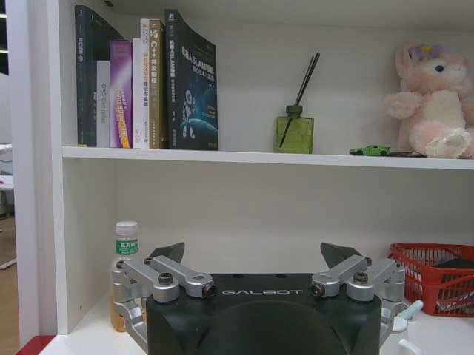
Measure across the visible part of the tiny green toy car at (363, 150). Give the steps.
Real size ≈ 8.4 cm
Edges: (349, 150), (390, 150)
Size in pixels = 390 - 349 = 41 px
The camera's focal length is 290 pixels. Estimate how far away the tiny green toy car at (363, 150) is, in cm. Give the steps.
Distance from the camera = focal length * real size / size in pixels = 290 * 8.4 / 41 = 59.4 cm
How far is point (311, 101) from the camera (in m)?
0.738
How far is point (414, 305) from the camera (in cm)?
38.4
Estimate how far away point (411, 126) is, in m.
0.656
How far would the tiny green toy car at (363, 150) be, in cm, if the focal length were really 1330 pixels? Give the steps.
Distance from the camera = focal length * real size / size in pixels = 1330 * 8.4 / 41 = 272.5 cm
